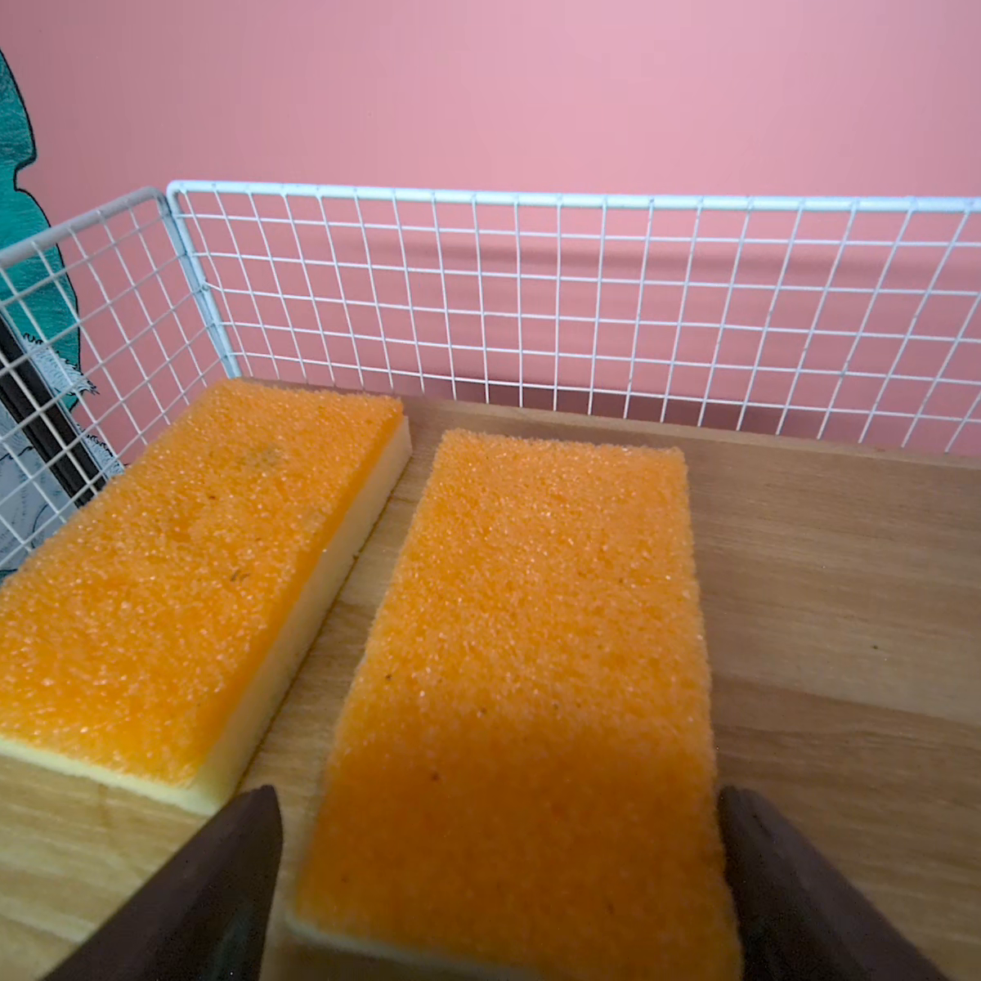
- Lateral shift needed to align the end effector with the straddled orange sponge @ 516,835? Report lengths in inches.
- right 0.2 in
- camera to the straddled orange sponge @ 516,835 distance pls
Report lengths in inches.
- 3.4 in
